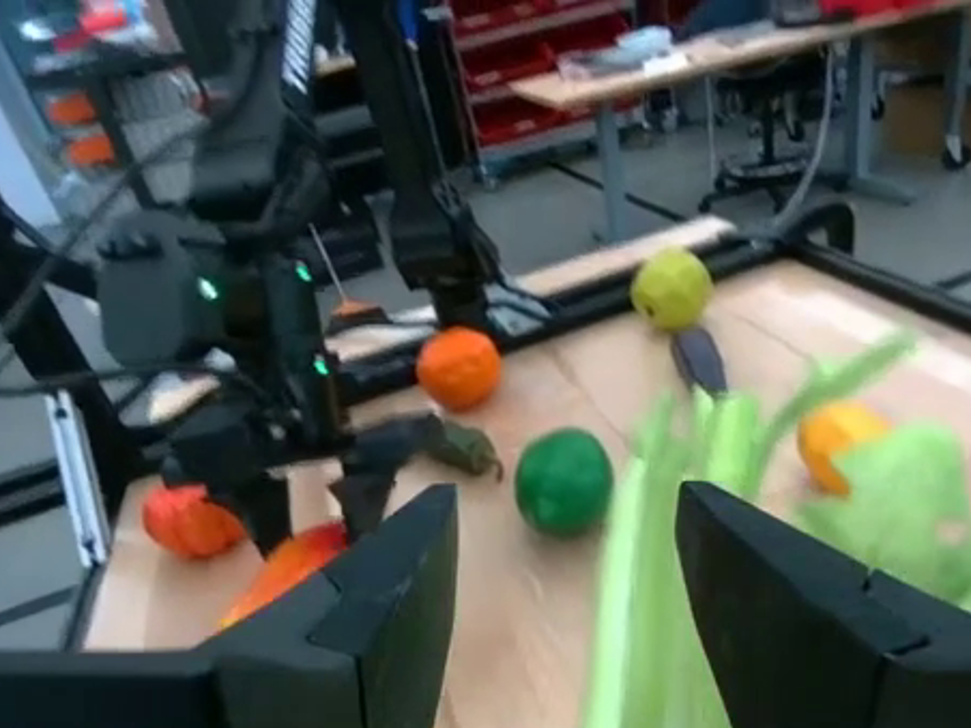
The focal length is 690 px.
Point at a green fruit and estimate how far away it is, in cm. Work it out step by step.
Pixel: (566, 475)
Edge pixels: (517, 506), (608, 461)
Span in pixels = sqrt((608 - 517)^2 + (506 - 461)^2) = 102 px
Actual span ≈ 6.5 cm
Distance = focal length * actual span / span in pixels = 690 * 6.5 / 102 = 44.0 cm
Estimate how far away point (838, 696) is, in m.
0.063
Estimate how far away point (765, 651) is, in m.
0.077
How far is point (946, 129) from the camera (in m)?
2.955
